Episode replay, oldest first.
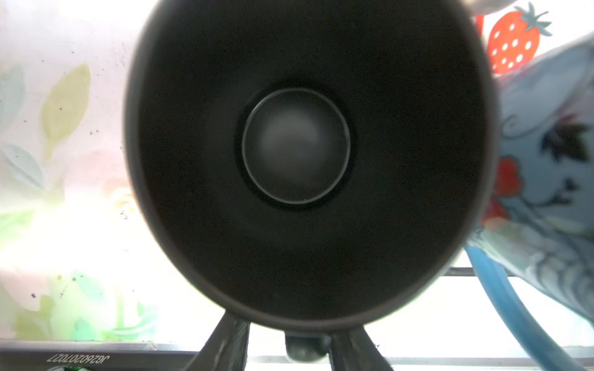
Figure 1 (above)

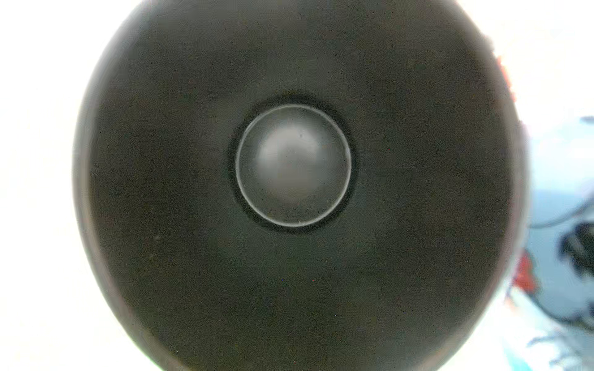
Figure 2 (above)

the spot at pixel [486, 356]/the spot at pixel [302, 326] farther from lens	spot at pixel [486, 356]
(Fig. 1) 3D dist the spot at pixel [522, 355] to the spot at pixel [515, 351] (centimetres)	0.9
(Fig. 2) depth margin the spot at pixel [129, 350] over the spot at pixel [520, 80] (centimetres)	3.3
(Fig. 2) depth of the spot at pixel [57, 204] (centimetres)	14.3
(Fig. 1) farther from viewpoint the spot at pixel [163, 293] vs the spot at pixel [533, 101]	spot at pixel [163, 293]
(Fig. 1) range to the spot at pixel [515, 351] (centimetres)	16.6
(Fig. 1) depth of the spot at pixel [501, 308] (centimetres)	10.2
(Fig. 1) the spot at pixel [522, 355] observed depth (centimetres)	16.7
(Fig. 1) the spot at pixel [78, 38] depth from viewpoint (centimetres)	13.4
